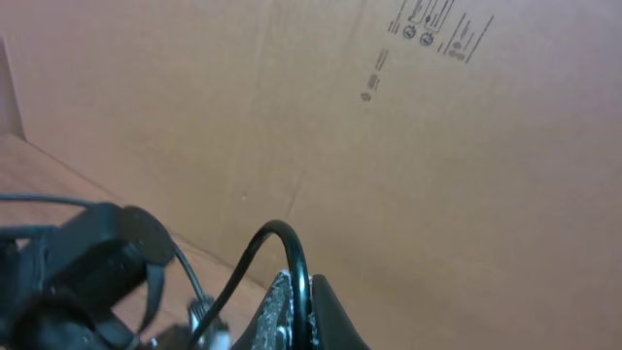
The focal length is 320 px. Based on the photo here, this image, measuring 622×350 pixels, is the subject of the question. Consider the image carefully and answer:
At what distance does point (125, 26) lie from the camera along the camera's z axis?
1.939 feet

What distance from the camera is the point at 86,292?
0.215 m

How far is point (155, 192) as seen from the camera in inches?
30.44

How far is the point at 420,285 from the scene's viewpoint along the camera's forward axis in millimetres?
573

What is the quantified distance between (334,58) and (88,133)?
0.676 meters

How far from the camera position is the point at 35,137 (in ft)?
2.927

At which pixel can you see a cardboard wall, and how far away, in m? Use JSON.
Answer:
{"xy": [438, 146], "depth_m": 0.447}

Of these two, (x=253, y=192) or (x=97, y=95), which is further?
(x=97, y=95)

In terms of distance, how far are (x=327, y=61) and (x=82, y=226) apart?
366 mm

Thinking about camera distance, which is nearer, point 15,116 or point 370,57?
point 370,57

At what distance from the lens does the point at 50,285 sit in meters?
0.202

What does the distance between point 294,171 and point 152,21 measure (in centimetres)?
37.2

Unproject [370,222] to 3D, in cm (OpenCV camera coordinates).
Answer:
(11.0, 8.6, 55.7)

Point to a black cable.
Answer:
[282,233]

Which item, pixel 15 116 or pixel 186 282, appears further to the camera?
pixel 15 116

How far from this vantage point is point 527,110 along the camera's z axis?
1.257 feet

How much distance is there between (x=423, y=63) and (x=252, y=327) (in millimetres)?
419

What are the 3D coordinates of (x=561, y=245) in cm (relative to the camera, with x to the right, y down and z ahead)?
(35.6, 10.1, 43.9)

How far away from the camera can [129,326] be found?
1.992 feet
